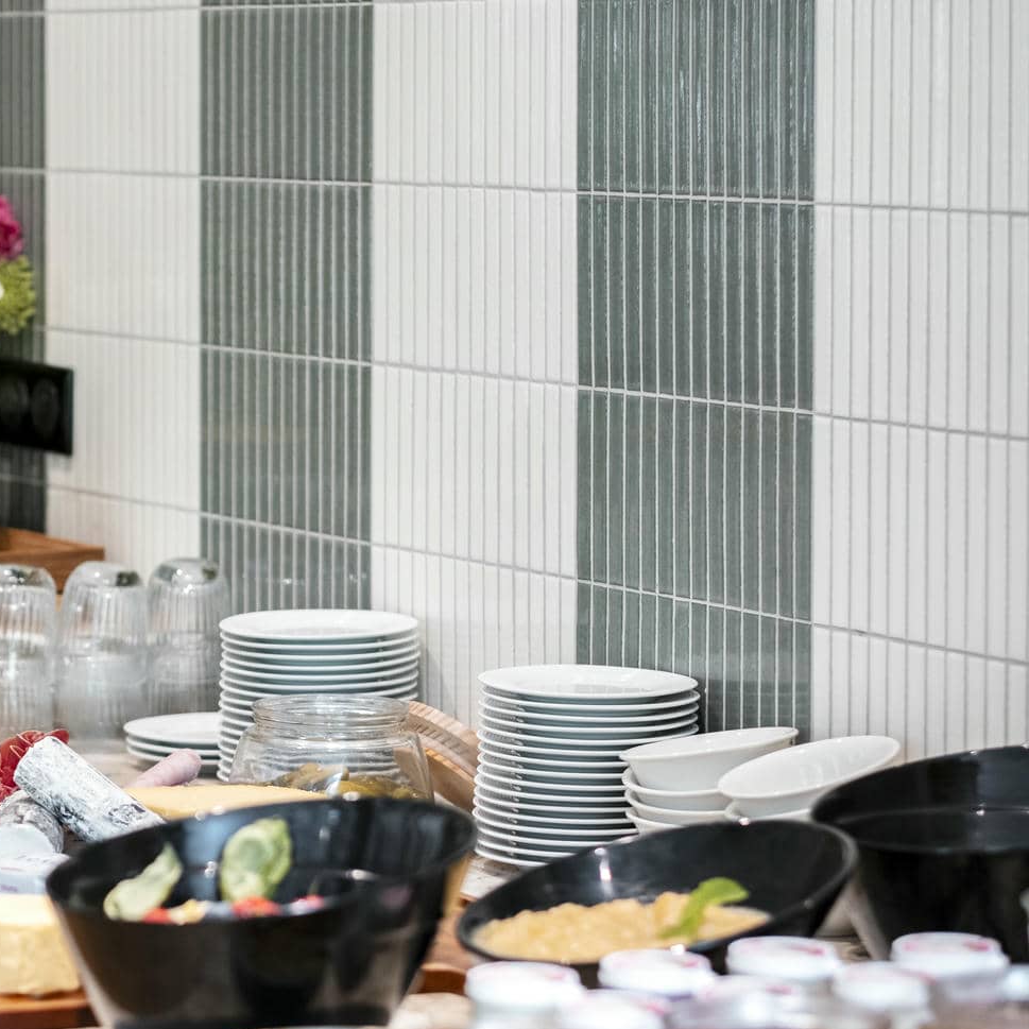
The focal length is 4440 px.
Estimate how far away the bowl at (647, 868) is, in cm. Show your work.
Edges: (467, 906), (851, 878)
Actual span ≈ 22.2 cm
Span in pixels = √((851 − 467)² + (906 − 878)²) = 385 px
Depth = focal length × actual span ÷ span in pixels = 4440 × 22.2 ÷ 385 = 256.0 cm
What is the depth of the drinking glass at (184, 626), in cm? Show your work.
Edges: (189, 558), (189, 712)
Actual span ≈ 13.6 cm
Span in pixels = 712 − 558 = 154 px
Depth = focal length × actual span ÷ span in pixels = 4440 × 13.6 ÷ 154 = 392.1 cm
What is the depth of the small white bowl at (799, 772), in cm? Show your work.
Edges: (728, 803), (901, 745)
Actual span ≈ 12.2 cm
Span in pixels = √((901 − 728)² + (803 − 745)²) = 182 px
Depth = focal length × actual span ÷ span in pixels = 4440 × 12.2 ÷ 182 = 297.6 cm
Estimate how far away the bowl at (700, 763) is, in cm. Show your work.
Edges: (623, 761), (797, 737)
Actual span ≈ 12.1 cm
Span in pixels = √((797 − 623)² + (761 − 737)²) = 176 px
Depth = focal length × actual span ÷ span in pixels = 4440 × 12.1 ÷ 176 = 305.2 cm
